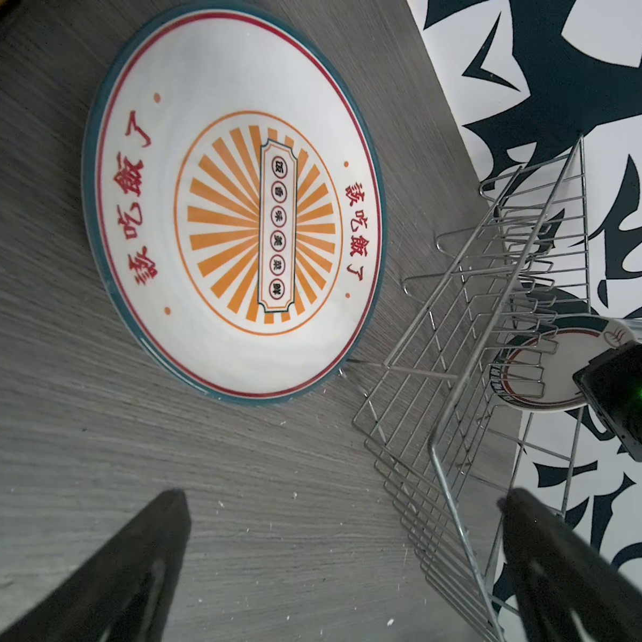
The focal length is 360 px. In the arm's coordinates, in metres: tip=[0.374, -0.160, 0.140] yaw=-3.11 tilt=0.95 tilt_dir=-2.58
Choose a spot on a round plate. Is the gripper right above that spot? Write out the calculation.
Round plate: pixel (232, 195)
Where the gripper would land: (135, 412)
Gap right in the picture: about 0.051 m
Gap up in the picture: about 0.106 m
Picture right, in the arm's axes = (cos(yaw), sin(yaw)) = (cos(-3.11), sin(-3.11)) = (-1.000, -0.032)
Picture up, in the arm's axes = (-sin(yaw), cos(yaw)) = (0.032, -1.000)
Move = gap right * picture right + gap up * picture up = 0.051 * (-1.000, -0.032) + 0.106 * (0.032, -1.000) = (-0.048, -0.108) m
Goal = tip + move = (0.374, -0.160) + (-0.048, -0.108) = (0.326, -0.268) m
Length of the move = sqrt((-0.048)^2 + (-0.108)^2) = 0.118 m
Lined up (within 0.02 m)? 0.118 >= 0.02, so no
